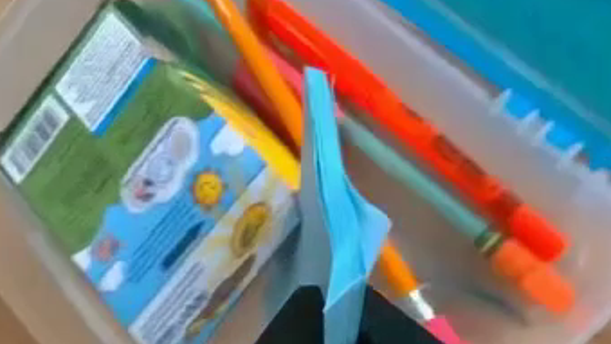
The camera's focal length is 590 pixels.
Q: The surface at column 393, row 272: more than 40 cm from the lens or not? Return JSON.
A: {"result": false}
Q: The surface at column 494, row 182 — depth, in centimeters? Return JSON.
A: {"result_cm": 17.8}
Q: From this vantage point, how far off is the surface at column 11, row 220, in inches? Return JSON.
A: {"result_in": 9.5}
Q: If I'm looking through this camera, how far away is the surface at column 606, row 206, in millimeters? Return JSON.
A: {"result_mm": 172}
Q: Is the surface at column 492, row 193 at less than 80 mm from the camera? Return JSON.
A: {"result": false}
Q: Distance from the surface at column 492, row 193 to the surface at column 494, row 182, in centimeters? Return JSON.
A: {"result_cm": 0.4}
